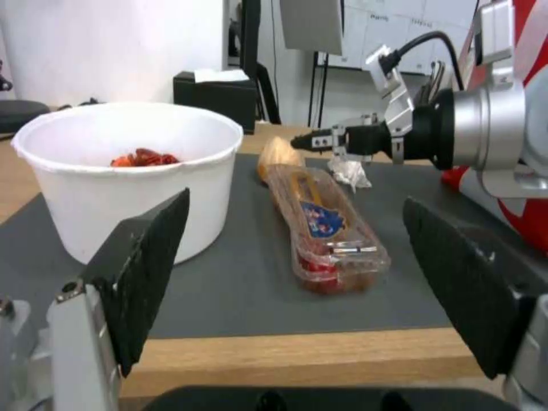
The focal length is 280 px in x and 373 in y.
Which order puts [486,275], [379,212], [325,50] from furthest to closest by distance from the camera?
[325,50]
[379,212]
[486,275]

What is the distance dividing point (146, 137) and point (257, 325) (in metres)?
0.282

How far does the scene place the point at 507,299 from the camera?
7.2cm

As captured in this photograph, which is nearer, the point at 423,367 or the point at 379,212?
the point at 423,367

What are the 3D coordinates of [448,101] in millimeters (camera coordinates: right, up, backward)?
(180, 84, -289)

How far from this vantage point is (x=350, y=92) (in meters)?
3.387

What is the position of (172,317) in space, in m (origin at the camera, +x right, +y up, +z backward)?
(-0.090, -0.071, -0.242)

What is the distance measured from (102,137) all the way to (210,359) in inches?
11.15

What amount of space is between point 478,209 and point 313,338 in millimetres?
390

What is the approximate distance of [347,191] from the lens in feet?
1.578

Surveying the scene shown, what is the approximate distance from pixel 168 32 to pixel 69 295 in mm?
808

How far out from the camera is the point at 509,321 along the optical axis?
0.072 meters

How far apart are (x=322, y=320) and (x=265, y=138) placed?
1.660ft

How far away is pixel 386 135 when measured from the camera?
0.321 metres

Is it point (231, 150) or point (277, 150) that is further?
point (277, 150)

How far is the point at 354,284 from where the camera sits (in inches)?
11.17

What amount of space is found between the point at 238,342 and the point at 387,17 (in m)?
3.522

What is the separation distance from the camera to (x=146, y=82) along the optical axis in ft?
2.548

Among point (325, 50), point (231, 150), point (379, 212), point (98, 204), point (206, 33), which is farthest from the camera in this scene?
point (325, 50)

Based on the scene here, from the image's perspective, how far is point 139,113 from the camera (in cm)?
39.9

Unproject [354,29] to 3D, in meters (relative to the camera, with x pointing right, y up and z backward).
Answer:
(0.863, 1.460, -3.024)

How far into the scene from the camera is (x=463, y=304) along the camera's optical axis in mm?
88

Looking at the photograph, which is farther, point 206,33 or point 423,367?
point 206,33
